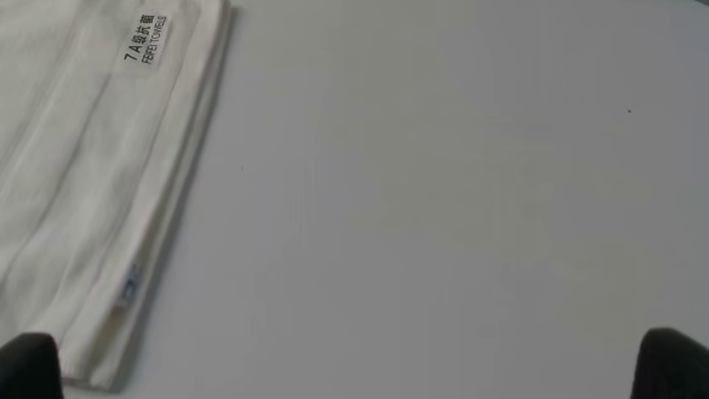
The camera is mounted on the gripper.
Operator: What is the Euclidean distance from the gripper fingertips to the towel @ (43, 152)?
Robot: 16.1 inches
